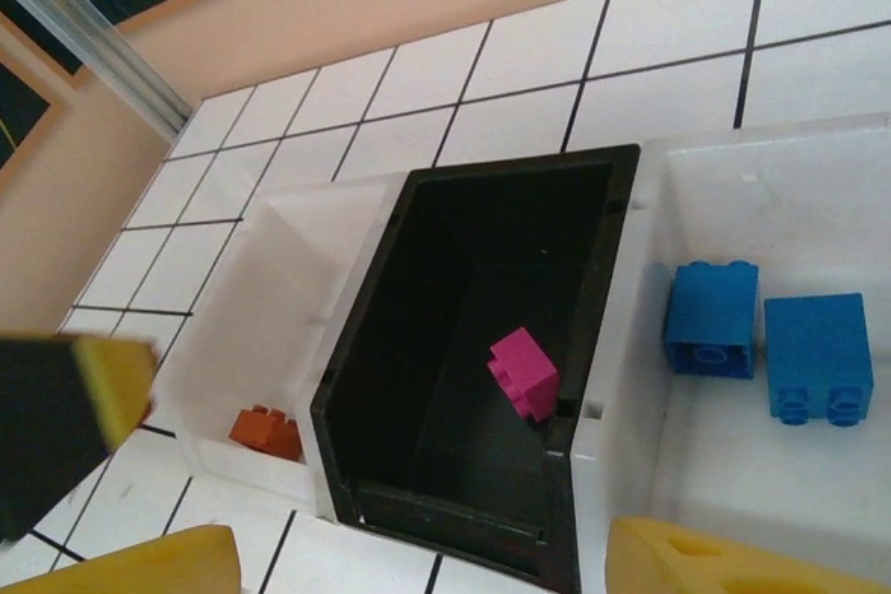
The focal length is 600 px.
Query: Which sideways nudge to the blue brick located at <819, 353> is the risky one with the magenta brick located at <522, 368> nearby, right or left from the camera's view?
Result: left
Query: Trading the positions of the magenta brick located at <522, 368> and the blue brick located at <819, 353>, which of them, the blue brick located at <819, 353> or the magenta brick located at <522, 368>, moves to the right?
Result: the magenta brick
